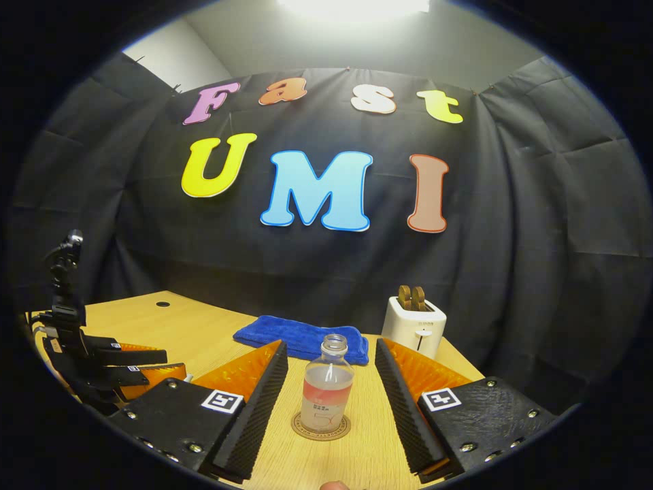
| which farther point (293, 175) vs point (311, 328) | Point (293, 175) |
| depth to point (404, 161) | 63.9 centimeters |
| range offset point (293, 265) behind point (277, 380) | 54.8 centimeters |
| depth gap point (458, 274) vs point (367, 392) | 27.4 centimeters |
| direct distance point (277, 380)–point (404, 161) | 73.0 centimeters |
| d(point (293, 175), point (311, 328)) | 53.3 centimeters |
